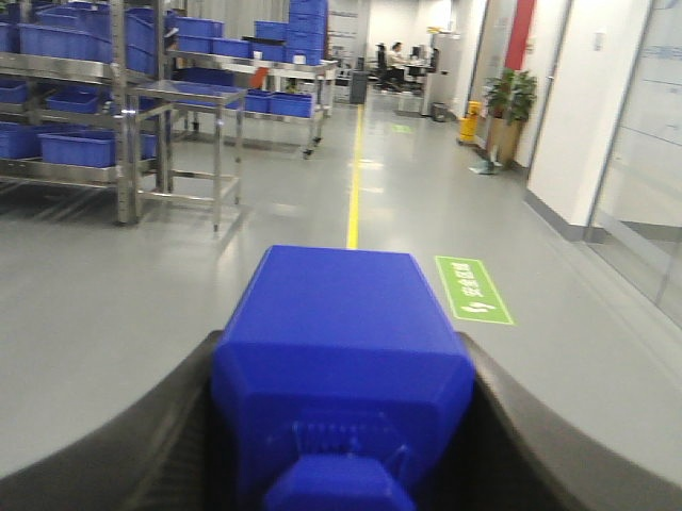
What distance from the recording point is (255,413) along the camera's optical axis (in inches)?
3.38

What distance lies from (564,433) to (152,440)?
0.200 feet

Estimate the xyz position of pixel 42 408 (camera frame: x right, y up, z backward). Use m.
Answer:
(-0.891, -0.506, -1.594)

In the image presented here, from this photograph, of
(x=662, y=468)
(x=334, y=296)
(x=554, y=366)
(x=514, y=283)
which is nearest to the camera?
(x=334, y=296)

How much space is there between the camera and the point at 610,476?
2.69 inches

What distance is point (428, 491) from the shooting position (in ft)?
0.304

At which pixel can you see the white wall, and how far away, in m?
(575, 139), 3.590 m

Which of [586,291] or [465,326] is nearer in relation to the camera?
[465,326]

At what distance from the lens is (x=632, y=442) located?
172.0 centimetres

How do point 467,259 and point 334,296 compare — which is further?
point 467,259

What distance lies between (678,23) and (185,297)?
9.329ft

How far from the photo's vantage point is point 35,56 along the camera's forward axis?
271.2 cm

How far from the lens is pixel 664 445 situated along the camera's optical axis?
171.9 centimetres

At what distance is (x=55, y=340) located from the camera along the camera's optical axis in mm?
1930

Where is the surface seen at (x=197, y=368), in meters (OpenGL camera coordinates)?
(-0.026, -0.024, -0.097)

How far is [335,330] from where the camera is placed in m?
0.100

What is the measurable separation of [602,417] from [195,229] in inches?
88.97
